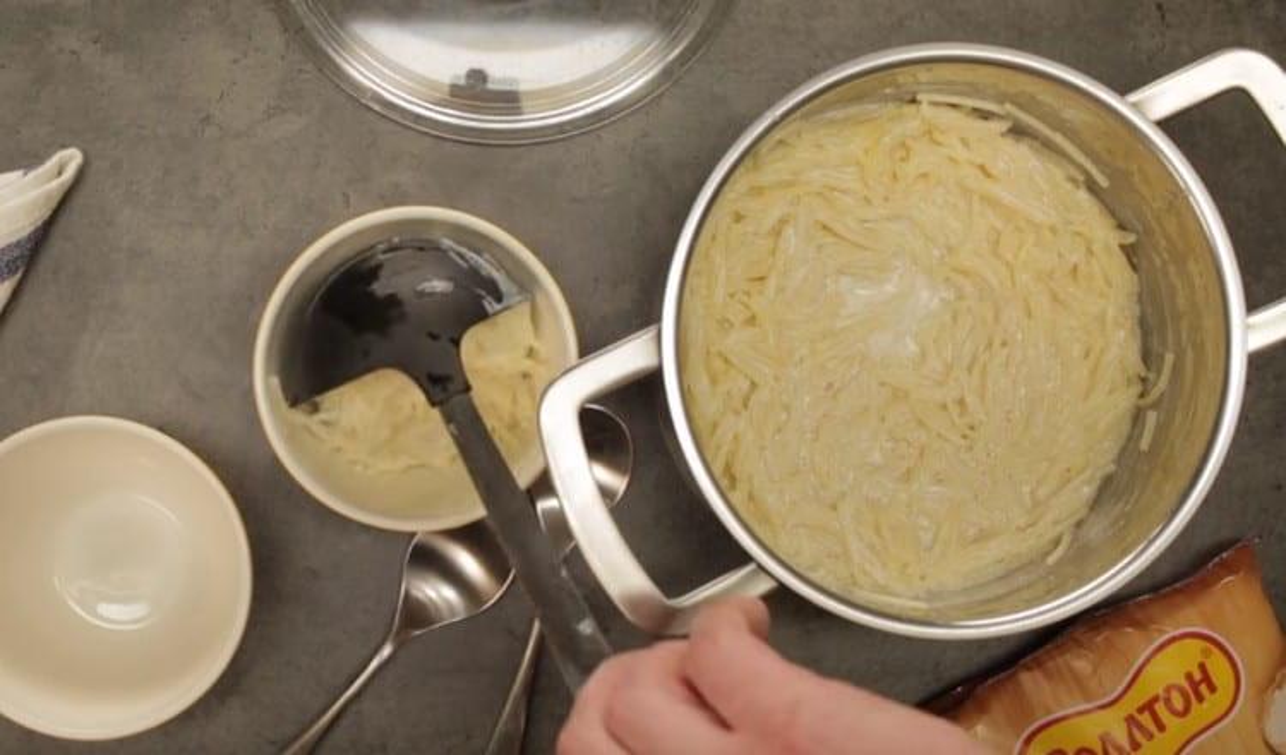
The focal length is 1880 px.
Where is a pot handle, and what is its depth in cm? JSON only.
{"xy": [595, 508], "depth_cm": 60.2}
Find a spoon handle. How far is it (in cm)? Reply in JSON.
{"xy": [527, 548], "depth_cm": 64.6}
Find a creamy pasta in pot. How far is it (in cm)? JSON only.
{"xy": [913, 344], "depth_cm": 67.8}
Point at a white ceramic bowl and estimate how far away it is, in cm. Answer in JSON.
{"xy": [407, 486], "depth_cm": 69.4}
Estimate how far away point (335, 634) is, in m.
0.719
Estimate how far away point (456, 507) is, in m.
0.686
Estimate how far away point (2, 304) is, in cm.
70.3
